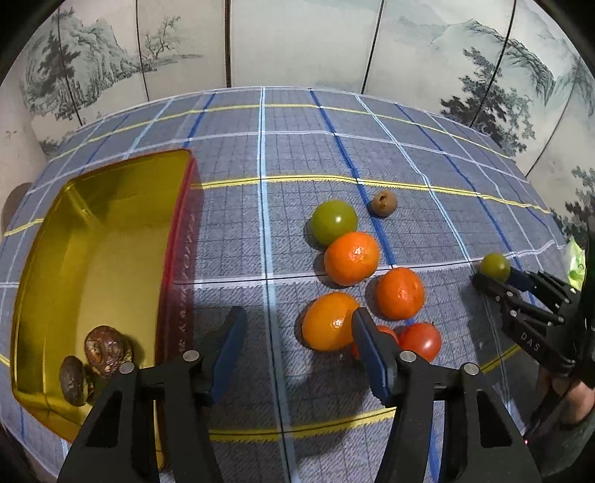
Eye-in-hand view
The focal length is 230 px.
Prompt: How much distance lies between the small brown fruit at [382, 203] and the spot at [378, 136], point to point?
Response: It's about 18.5 cm.

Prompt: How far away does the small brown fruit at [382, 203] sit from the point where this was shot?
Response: Roughly 19.7 cm from the viewpoint.

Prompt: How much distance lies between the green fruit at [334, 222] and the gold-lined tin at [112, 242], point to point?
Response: Close to 20.8 cm.

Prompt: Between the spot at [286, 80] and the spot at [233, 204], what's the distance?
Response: Estimated: 72.3 cm.

